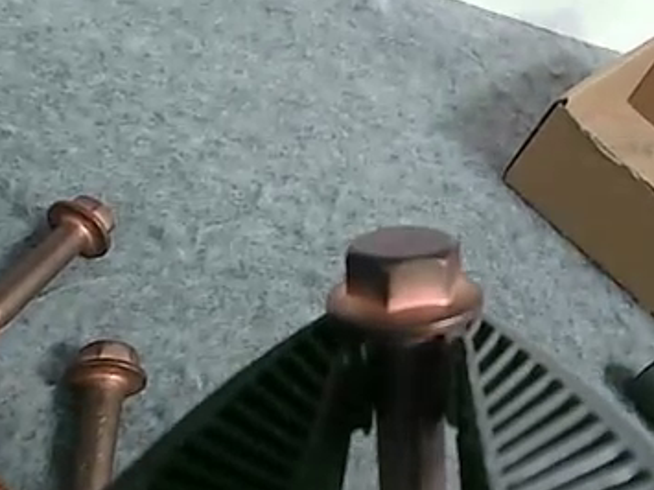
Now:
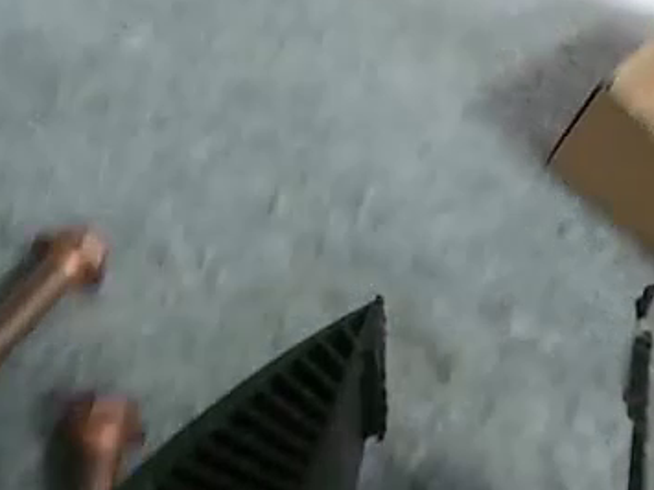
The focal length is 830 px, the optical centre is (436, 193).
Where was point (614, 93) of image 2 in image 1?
[569, 108]
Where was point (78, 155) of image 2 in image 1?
[85, 139]
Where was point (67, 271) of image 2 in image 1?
[79, 237]
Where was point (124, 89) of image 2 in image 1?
[127, 83]
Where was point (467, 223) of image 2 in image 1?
[431, 224]
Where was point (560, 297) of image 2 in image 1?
[511, 293]
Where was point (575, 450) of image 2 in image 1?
hidden
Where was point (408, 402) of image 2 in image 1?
hidden
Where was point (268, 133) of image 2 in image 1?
[255, 132]
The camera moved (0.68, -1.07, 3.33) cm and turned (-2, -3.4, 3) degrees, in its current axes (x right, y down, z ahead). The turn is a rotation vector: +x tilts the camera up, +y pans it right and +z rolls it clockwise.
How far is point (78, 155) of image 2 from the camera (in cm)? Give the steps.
Match in image 1: (85, 139)
Lens distortion: small
Without the rotation = (85, 139) rotated by (2, 3.4, -3) degrees = (138, 128)
Shift in x = 138 - 78 = 60 px
Pixels from centre = 138 - 436 = -298 px
Depth = (focal length × move right - pixels from centre × move ahead) / shift = (830 × 0.68 - (-298) × 3.33) / 60 = (564.4 - (-992.34)) / 60 = 1556.74 / 60 = 25.9 cm
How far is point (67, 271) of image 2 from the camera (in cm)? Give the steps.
Match in image 1: (79, 237)
Lens distortion: small
Without the rotation = (79, 237) rotated by (2, 3.4, -3) degrees = (138, 224)
Shift in x = 138 - 67 = 71 px
Pixels from centre = 138 - 436 = -298 px
Depth = (focal length × move right - pixels from centre × move ahead) / shift = (830 × 0.68 - (-298) × 3.33) / 71 = (564.4 - (-992.34)) / 71 = 1556.74 / 71 = 21.9 cm
